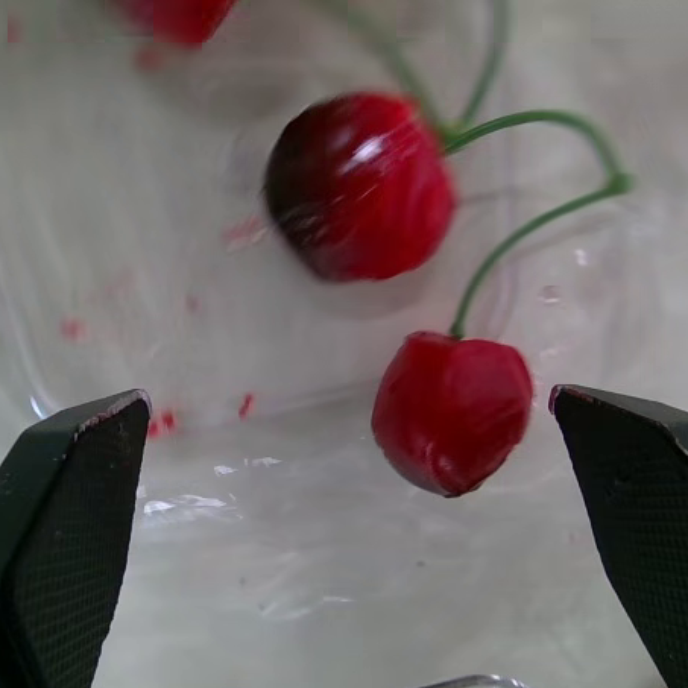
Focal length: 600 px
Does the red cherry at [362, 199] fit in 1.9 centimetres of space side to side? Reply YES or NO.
NO.
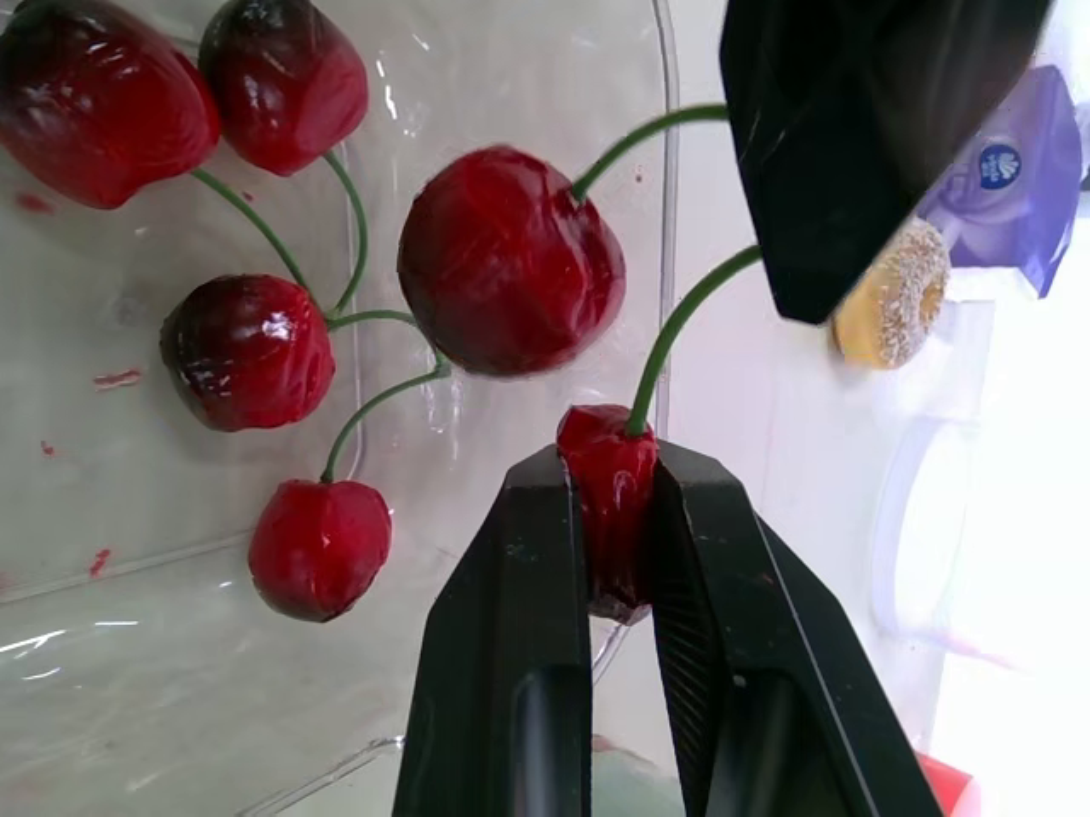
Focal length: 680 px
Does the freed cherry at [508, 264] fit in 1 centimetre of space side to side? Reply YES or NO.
NO.
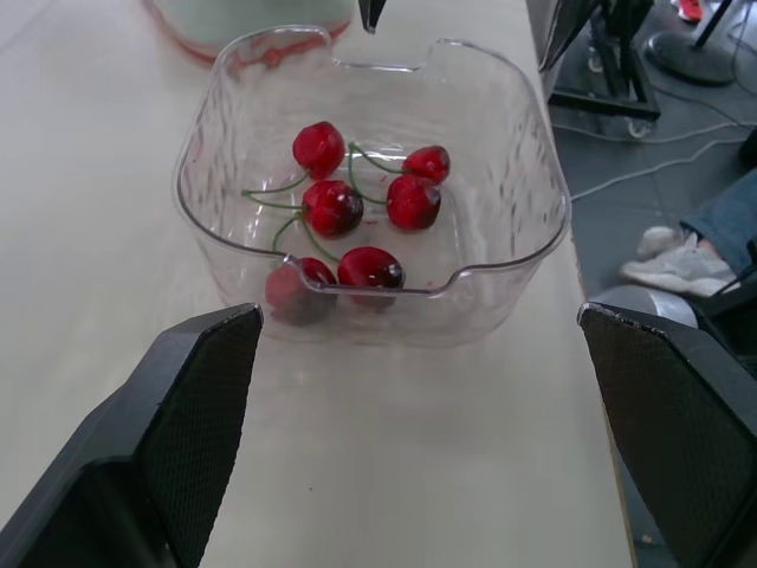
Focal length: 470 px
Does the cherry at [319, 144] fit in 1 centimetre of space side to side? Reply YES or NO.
NO.
